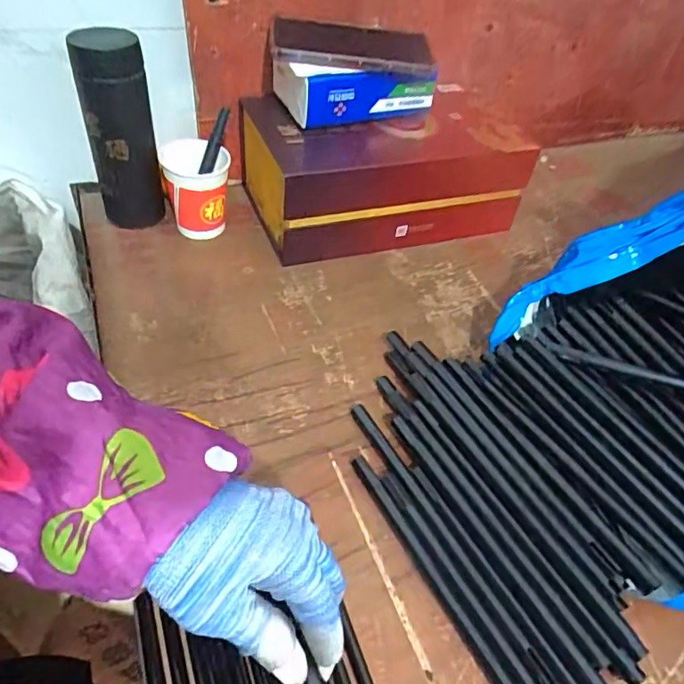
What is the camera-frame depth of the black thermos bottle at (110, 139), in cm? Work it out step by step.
Edges: (98, 28), (143, 228)
Actual size across the view ≈ 20.9 cm
Size in pixels = √((143 - 98)² + (228 - 28)²) = 205 px
Focal length ≈ 540 px
Depth = focal length · actual size / size in pixels = 540 · 20.9 / 205 = 55.1 cm
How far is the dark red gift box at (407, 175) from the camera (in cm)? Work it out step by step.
Edges: (242, 171), (539, 154)
Actual size across the view ≈ 35.2 cm
Size in pixels = √((539 - 242)² + (171 - 154)²) = 297 px
Depth = focal length · actual size / size in pixels = 540 · 35.2 / 297 = 64.0 cm
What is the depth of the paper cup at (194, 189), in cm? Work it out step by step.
Edges: (194, 138), (194, 239)
Actual size across the view ≈ 11.0 cm
Size in pixels = 239 - 138 = 101 px
Depth = focal length · actual size / size in pixels = 540 · 11.0 / 101 = 58.8 cm
